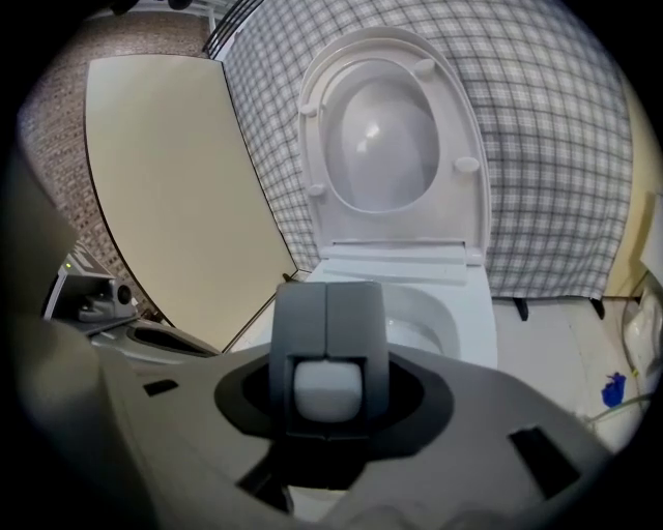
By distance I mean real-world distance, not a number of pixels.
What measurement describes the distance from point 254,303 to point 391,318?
869 millimetres

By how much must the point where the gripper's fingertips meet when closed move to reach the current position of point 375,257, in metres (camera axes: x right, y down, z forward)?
(0.100, -0.064, 0.216)

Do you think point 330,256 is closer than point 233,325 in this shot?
Yes

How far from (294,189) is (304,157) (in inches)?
18.91

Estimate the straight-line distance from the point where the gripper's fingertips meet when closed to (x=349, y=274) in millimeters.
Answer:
234

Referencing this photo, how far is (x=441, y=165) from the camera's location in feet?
0.641

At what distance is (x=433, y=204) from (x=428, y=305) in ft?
0.585

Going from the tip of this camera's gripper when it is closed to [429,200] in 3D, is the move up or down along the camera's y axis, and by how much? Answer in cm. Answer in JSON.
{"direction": "up", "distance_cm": 16.1}

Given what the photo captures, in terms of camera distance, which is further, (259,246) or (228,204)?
(259,246)

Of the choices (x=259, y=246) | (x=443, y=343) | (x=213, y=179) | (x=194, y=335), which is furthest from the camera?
(x=259, y=246)

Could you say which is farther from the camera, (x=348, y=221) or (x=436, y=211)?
(x=348, y=221)

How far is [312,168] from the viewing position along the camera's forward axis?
1.069 feet

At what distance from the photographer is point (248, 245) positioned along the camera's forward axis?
0.897 meters

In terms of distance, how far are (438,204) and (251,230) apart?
0.978 m

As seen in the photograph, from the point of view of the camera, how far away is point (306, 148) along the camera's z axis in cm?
31.5

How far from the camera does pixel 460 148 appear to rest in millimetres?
172

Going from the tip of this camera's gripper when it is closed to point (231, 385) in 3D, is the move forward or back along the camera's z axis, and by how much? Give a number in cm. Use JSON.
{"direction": "back", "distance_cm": 6.3}

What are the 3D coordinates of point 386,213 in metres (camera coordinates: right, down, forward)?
(0.104, -0.092, 0.278)

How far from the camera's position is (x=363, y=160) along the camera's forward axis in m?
0.313

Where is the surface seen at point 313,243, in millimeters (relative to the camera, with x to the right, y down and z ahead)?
(-108, -112, 916)

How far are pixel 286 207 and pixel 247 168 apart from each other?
0.392 meters

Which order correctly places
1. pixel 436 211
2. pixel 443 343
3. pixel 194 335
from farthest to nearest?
pixel 194 335
pixel 436 211
pixel 443 343

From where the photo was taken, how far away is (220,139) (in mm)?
664

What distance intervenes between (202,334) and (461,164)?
1.113 m

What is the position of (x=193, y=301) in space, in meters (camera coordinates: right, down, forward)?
(-0.682, 0.193, 0.609)

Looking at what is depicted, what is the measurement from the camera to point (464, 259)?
9.06 inches

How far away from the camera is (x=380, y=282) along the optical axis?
0.299 m
